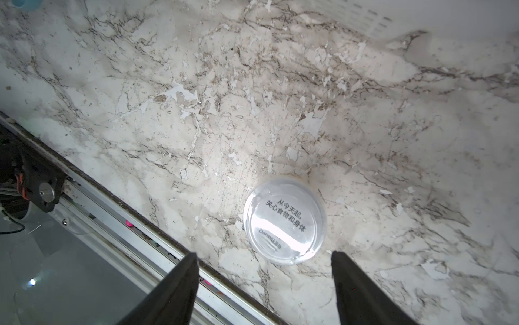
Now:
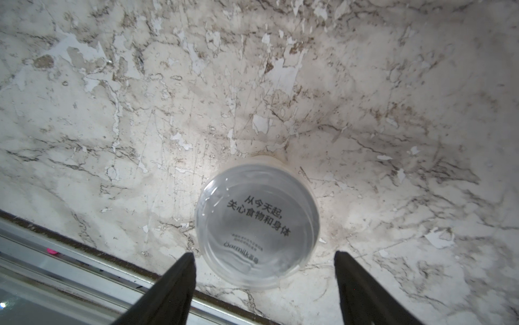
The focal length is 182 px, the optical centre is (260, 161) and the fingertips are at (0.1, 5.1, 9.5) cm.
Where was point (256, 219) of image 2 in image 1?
[283, 216]
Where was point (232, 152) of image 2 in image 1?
[269, 170]
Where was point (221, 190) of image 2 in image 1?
[263, 193]
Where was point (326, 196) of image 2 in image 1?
[336, 215]
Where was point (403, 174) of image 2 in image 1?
[401, 207]
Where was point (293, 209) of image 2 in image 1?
[309, 215]
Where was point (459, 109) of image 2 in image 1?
[447, 162]
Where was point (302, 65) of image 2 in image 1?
[326, 118]
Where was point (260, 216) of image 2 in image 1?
[286, 215]
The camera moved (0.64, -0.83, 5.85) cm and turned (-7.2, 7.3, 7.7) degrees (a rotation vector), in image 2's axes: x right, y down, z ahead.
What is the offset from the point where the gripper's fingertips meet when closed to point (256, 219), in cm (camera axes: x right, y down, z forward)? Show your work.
In image 1: (283, 216)
Lens distortion: small
Corrected for the turn = (283, 216) rotated by (7.2, -7.3, -7.7) degrees = (265, 190)
Disparity in y = 190 - 219 = -29 px
Pixels from centre = 190 - 161 = 29 px
Depth = (focal length × move down - pixels from centre × move ahead) / disparity = (182 × (-0.83) - 29 × 5.85) / (-29) = (-151.06 - 169.65) / (-29) = -320.71 / (-29) = 11.1 cm
Right of the camera ≈ -0.2 cm
Down from the camera ≈ 3.3 cm
Offset = (right, down, depth) - fingertips = (-0.2, 3.3, 11.1) - (0.1, 5.1, 9.5) = (-0.3, -1.8, 1.6) cm
Is that point where the fingertips would close? no
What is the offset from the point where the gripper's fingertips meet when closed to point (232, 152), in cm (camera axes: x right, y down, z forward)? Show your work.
In image 1: (269, 170)
Lens distortion: small
Corrected for the turn = (269, 170) rotated by (7.2, -7.3, -7.7) degrees = (245, 147)
Disparity in x = 245 - 232 = 13 px
Pixels from centre = 245 - 260 = -15 px
Depth = (focal length × move right - pixels from centre × move ahead) / disparity = (182 × 0.64 - (-15) × 5.85) / 13 = (116.48 - (-87.75)) / 13 = 204.23 / 13 = 15.7 cm
Right of the camera = (x - centre x) × depth / focal length = (232 - 260) × 15.7 / 182 = -2.4 cm
Down from the camera = (y - centre y) × depth / focal length = (152 - 161) × 15.7 / 182 = -0.8 cm
Offset = (right, down, depth) - fingertips = (-2.4, -0.8, 15.7) - (0.1, 5.1, 9.5) = (-2.5, -5.9, 6.2) cm
Is that point where the fingertips would close? no
